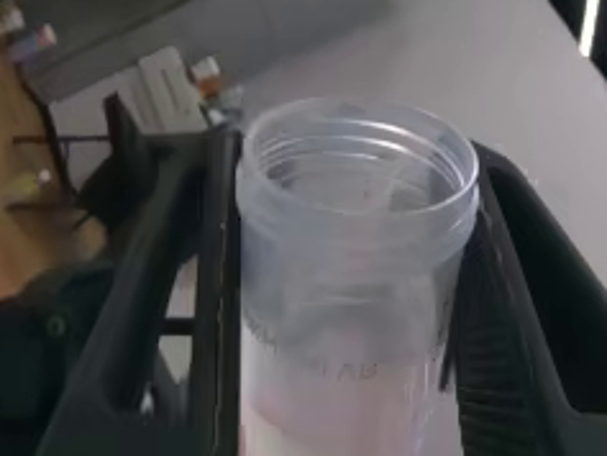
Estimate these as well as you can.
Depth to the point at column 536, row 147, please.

343 centimeters.

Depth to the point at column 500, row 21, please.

372 centimeters.

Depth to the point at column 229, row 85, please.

378 centimeters.

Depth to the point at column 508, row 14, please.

373 centimeters.

